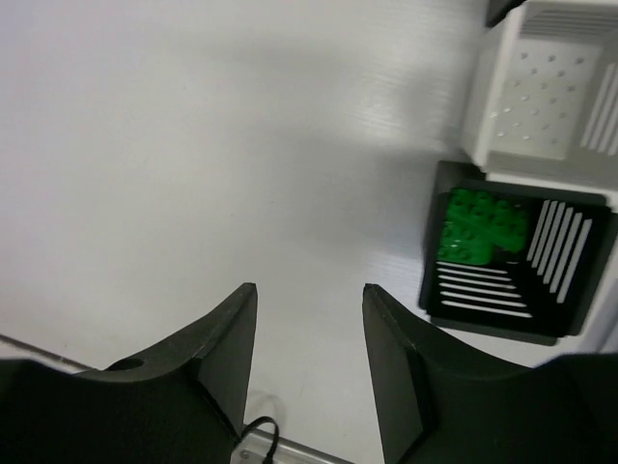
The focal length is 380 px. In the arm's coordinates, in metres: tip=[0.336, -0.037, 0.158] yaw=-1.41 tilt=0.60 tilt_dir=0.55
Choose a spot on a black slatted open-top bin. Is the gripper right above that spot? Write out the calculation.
Black slatted open-top bin: pixel (502, 300)
Spot straight below the gripper: (363, 199)
Error right in the picture ≈ 0.098 m
Error up in the picture ≈ -0.045 m
Picture right, in the arm's axes = (cos(yaw), sin(yaw)) = (cos(-1.41), sin(-1.41)) = (0.160, -0.987)
Picture up, in the arm's axes = (-sin(yaw), cos(yaw)) = (0.987, 0.160)
Move = error right × picture right + error up × picture up = 0.098 × (0.160, -0.987) + (-0.045) × (0.987, 0.160) = (-0.029, -0.104) m
Target = tip + move = (0.336, -0.037) + (-0.029, -0.104) = (0.307, -0.141) m
Distance to move = √((-0.029)² + (-0.104)²) = 0.108 m
Lined up (within 0.02 m)? 0.108 ≥ 0.02, so no
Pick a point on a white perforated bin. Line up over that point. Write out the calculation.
White perforated bin: pixel (540, 106)
Spot straight below the gripper: (363, 199)
Error right in the picture ≈ 0.119 m
Error up in the picture ≈ 0.073 m
Picture right, in the arm's axes = (cos(yaw), sin(yaw)) = (cos(-1.41), sin(-1.41)) = (0.160, -0.987)
Picture up, in the arm's axes = (-sin(yaw), cos(yaw)) = (0.987, 0.160)
Move = error right × picture right + error up × picture up = 0.119 × (0.160, -0.987) + 0.073 × (0.987, 0.160) = (0.091, -0.106) m
Target = tip + move = (0.336, -0.037) + (0.091, -0.106) = (0.427, -0.143) m
Distance to move = √(0.091² + (-0.106)²) = 0.140 m
Already lined up (within 0.02 m)? 0.140 ≥ 0.02, so no
